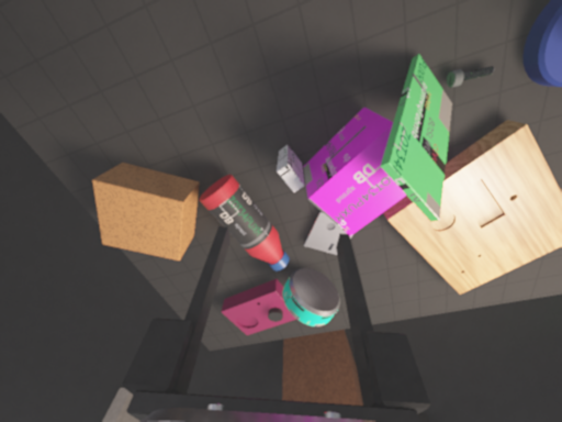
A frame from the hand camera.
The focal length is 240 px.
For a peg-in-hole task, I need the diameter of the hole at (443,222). 3 centimetres.
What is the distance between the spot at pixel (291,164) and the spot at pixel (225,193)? 9 centimetres.
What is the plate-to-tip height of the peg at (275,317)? 1 centimetre.
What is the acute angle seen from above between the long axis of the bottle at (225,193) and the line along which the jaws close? 55°.
